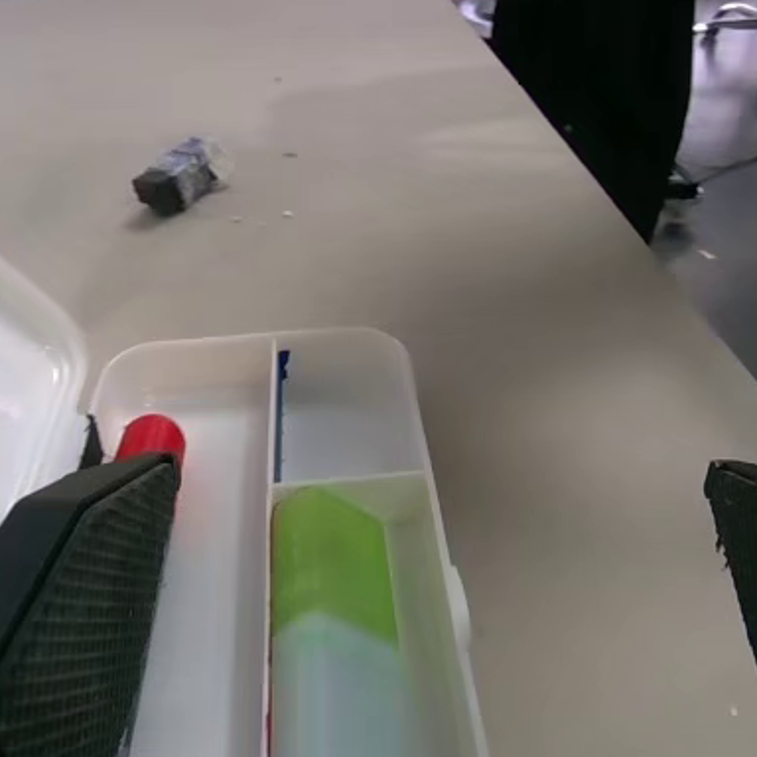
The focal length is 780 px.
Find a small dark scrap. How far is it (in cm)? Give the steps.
Location: (174, 172)
Endpoints: (162, 154), (196, 199)
Apparent size = √((196 - 162)² + (199 - 154)²) = 56 px
Physical size ≈ 2.4 cm
Depth = focal length × physical size / apparent size = 780 × 2.4 / 56 = 33.4 cm
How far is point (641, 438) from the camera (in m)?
0.22
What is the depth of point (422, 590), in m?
0.18
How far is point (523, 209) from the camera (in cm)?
32.7
